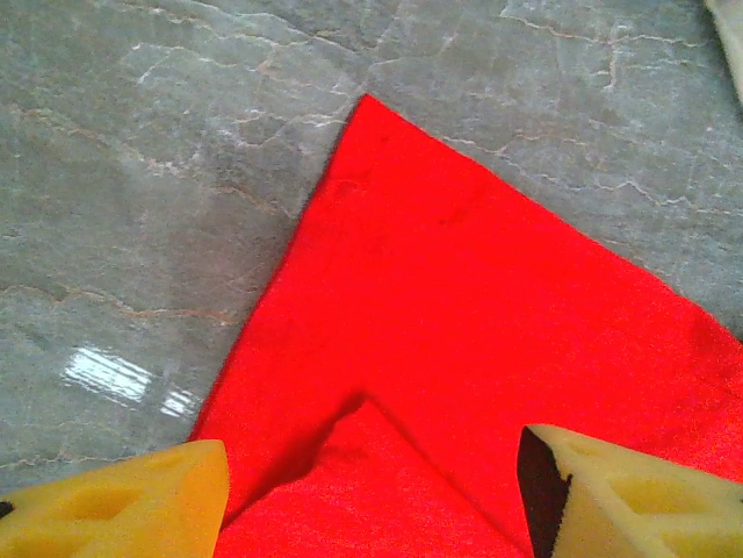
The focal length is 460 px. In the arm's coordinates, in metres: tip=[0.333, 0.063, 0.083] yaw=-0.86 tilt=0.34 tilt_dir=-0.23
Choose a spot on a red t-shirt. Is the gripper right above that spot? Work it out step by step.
Red t-shirt: at (464, 314)
Going straight down, the gripper lands at: (317, 333)
Offset right in the image ~ 0.055 m
Offset up in the image ~ 0.001 m
Image right, in the arm's axes = (cos(yaw), sin(yaw)) = (cos(-0.86), sin(-0.86)) = (0.652, -0.758)
Image up, in the arm's axes = (-sin(yaw), cos(yaw)) = (0.758, 0.652)
Move = offset right * image right + offset up * image up = 0.055 * (0.652, -0.758) + 0.001 * (0.758, 0.652) = (0.037, -0.041) m
Goal = tip + move = (0.333, 0.063) + (0.037, -0.041) = (0.370, 0.022) m
Distance to move = sqrt(0.037**2 + (-0.041)**2) = 0.055 m
Lined up (within 0.02 m)? 0.055 >= 0.02, so no
